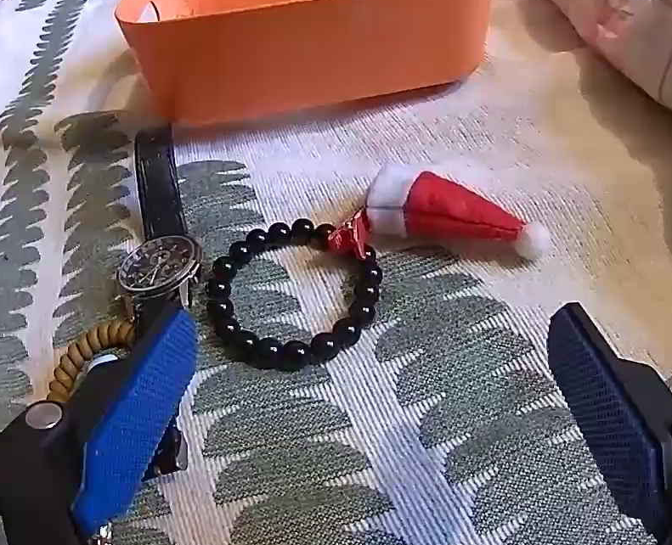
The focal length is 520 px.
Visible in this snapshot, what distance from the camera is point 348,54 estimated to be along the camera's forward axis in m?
0.237

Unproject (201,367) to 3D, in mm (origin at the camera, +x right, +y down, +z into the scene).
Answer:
(-48, 35, 183)

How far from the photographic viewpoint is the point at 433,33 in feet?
0.769

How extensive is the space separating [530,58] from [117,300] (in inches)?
9.92

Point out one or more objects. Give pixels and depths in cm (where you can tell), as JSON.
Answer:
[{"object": "wooden bead bracelet", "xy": [84, 357]}, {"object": "small red Santa hat", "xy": [448, 213], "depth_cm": 19.3}, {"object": "wristwatch", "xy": [158, 275], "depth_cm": 20.3}, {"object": "black bead bracelet", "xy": [294, 292]}, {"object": "orange bin", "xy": [312, 27], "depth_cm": 21.9}]

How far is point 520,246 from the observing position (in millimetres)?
191

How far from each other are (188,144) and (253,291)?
0.394 feet

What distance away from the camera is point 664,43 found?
0.655ft

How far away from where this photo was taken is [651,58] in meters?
0.211

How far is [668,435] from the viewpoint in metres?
0.068

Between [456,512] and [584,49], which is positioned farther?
[584,49]

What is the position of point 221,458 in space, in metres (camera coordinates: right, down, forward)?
(-0.037, 0.061, 0.159)

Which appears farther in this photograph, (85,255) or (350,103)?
(350,103)

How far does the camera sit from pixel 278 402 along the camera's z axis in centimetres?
16.9

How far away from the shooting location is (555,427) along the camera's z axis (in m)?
0.150

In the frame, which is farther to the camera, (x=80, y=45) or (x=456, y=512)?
(x=80, y=45)

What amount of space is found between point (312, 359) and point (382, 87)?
15.3 centimetres

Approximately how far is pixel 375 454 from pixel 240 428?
0.044m
